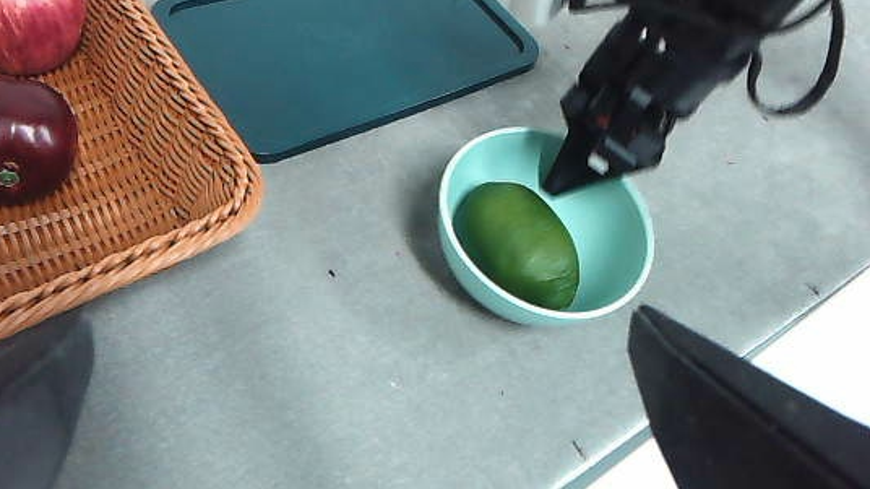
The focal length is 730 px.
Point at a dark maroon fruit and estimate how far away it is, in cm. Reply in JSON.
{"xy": [7, 138], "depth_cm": 36.5}
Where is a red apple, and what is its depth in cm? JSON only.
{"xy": [23, 5], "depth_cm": 41.6}
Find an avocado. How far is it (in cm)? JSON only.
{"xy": [516, 244], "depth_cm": 40.2}
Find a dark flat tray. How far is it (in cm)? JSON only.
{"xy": [344, 39], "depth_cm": 54.9}
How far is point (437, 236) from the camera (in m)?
0.454
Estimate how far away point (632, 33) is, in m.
0.403
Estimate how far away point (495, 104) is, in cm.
54.0
